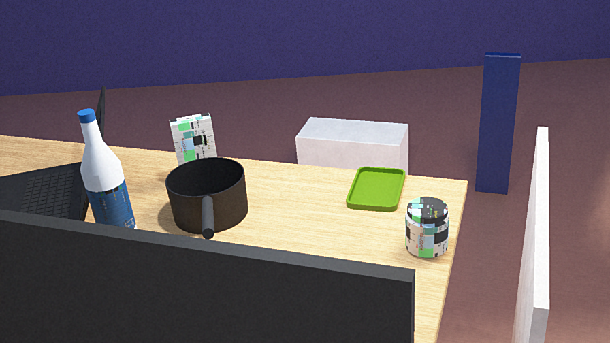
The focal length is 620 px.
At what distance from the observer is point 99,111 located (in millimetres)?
1425

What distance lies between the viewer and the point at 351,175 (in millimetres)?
1466

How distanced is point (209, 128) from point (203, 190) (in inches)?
5.74

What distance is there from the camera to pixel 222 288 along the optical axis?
66.7 centimetres

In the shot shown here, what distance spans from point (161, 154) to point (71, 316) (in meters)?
0.893

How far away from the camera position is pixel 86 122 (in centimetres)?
114.2

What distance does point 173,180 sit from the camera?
1362 millimetres

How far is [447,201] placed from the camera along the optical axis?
1.341m

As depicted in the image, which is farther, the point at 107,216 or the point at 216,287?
the point at 107,216

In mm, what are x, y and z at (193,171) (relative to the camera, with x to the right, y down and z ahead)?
(-252, -1, 1400)

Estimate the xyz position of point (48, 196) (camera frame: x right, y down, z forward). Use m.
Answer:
(-0.607, 0.059, 1.463)

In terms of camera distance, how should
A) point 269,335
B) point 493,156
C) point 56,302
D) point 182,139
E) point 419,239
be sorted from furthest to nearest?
1. point 493,156
2. point 182,139
3. point 419,239
4. point 56,302
5. point 269,335

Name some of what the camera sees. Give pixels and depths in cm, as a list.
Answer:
- pot [206, 183]: 142.4 cm
- jar [427, 226]: 113.4 cm
- bottle [103, 177]: 117.6 cm
- tray [376, 189]: 139.9 cm

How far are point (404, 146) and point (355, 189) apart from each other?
1.234 m

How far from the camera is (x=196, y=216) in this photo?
127.7cm

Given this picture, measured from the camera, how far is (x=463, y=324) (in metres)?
1.936

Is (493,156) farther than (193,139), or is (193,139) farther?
(493,156)

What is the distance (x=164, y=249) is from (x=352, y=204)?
715mm
